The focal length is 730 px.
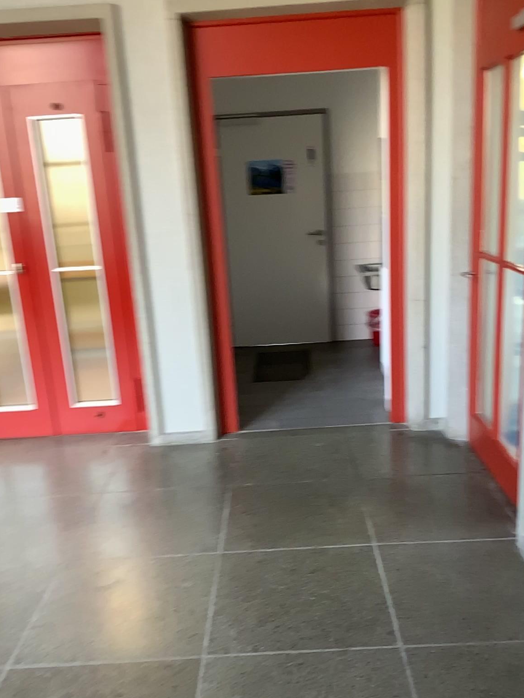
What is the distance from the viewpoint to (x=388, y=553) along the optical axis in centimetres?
302

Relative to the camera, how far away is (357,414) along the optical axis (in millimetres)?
4837

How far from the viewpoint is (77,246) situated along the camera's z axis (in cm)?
444

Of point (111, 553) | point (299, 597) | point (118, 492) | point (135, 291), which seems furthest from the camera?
point (135, 291)

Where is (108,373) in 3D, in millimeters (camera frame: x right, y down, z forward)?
(-979, 154, 4639)

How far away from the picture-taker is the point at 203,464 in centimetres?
410

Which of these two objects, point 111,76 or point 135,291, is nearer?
point 111,76

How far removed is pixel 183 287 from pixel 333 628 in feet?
7.41

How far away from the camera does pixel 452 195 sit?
3804mm

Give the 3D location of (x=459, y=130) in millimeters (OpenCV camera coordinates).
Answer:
(969, -1068, 3580)

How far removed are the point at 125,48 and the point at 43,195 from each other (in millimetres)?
997

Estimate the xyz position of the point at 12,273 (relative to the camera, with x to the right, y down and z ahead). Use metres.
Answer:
(-1.51, -0.45, 4.44)

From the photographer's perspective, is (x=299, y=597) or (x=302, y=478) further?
(x=302, y=478)

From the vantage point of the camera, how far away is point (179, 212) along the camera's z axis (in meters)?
4.11

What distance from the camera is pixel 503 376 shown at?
3277 mm

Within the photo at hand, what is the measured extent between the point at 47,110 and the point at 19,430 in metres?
1.98

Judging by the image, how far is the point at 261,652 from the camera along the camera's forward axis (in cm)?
244

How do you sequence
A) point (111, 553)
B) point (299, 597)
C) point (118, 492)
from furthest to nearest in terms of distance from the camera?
point (118, 492) > point (111, 553) > point (299, 597)

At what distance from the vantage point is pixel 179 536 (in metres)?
3.29

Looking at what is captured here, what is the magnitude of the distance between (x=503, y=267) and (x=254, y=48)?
6.20ft

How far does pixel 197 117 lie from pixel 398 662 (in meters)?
3.08

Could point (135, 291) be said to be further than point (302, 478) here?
Yes

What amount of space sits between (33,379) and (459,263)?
8.81 ft
